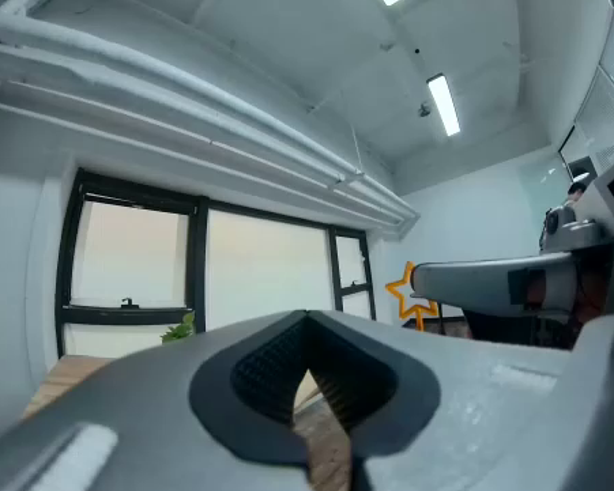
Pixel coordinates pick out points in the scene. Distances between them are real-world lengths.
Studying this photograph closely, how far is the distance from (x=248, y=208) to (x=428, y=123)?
115.46 inches

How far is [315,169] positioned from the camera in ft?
5.039

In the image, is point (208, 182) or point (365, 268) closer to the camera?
point (208, 182)

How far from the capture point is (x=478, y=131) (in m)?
2.554

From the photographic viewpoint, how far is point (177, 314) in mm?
1219

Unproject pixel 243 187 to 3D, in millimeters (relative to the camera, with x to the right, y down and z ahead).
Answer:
(-472, -421, 1419)

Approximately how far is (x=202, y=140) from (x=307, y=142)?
680mm

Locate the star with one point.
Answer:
[411,294]

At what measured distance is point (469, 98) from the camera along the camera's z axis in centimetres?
201.2

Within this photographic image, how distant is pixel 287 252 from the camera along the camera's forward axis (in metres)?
2.043

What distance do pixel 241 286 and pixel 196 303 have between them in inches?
16.00

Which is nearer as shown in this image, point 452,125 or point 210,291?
point 210,291

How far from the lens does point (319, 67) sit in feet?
5.312

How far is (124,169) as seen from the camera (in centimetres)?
92.3

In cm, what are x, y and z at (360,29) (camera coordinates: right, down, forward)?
(51.4, -194.2, 121.6)

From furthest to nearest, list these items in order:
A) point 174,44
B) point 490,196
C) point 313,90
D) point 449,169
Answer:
point 449,169
point 490,196
point 313,90
point 174,44

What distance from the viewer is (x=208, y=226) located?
149.9 centimetres

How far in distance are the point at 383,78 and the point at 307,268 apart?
7.615ft
